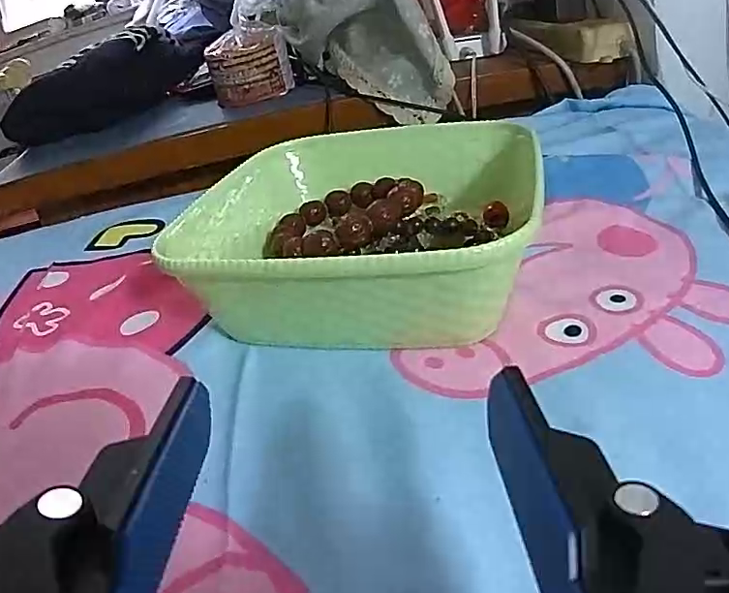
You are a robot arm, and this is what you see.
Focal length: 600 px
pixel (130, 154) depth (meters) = 0.508
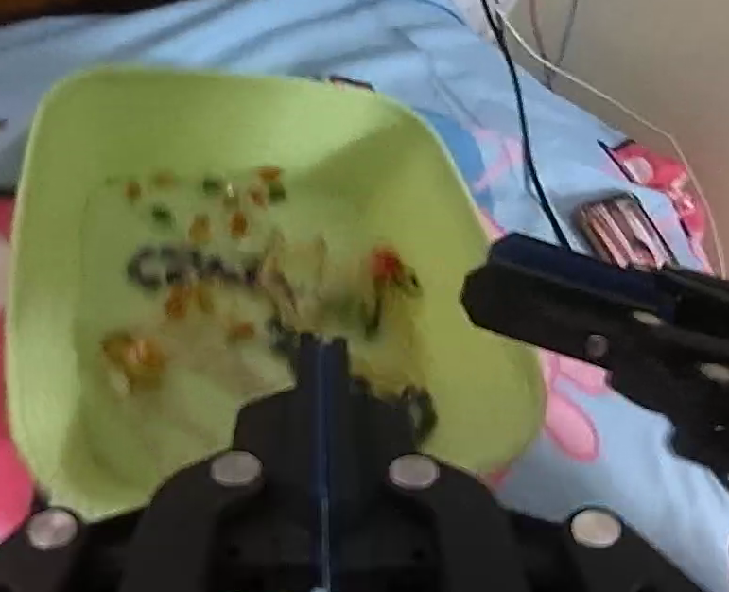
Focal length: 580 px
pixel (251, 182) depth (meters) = 0.257
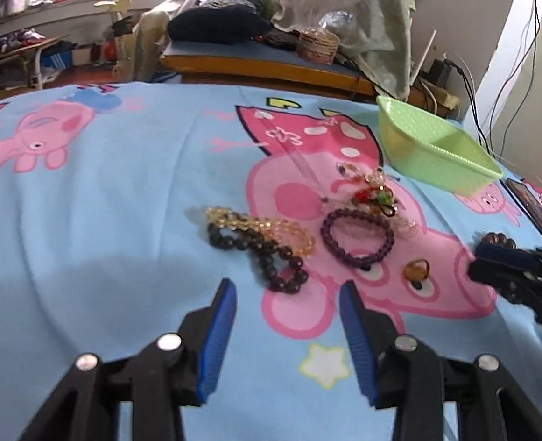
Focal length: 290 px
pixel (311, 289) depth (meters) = 0.175
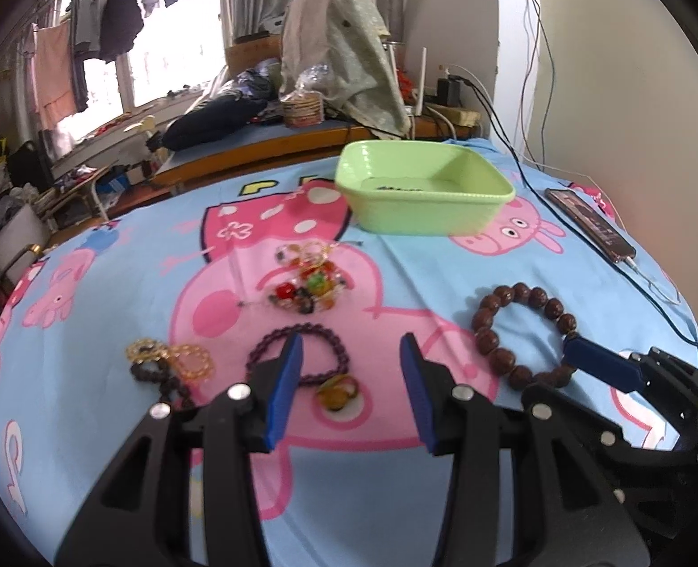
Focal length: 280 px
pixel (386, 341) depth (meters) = 0.174
